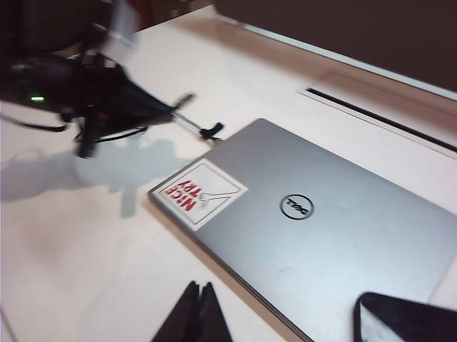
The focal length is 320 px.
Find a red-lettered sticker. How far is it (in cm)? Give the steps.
Pixel: (202, 190)
Endpoints: (173, 212), (224, 172)
Size in pixels = sqrt((224 - 173)^2 + (212 - 172)^2) = 65 px
Physical size ≈ 9.0 cm
Depth = focal length * physical size / size in pixels = 320 * 9.0 / 65 = 44.3 cm
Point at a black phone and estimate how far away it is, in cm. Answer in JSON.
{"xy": [384, 318], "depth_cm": 28.8}
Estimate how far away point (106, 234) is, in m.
0.41
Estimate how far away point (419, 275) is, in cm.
32.8
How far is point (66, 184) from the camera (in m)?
0.47
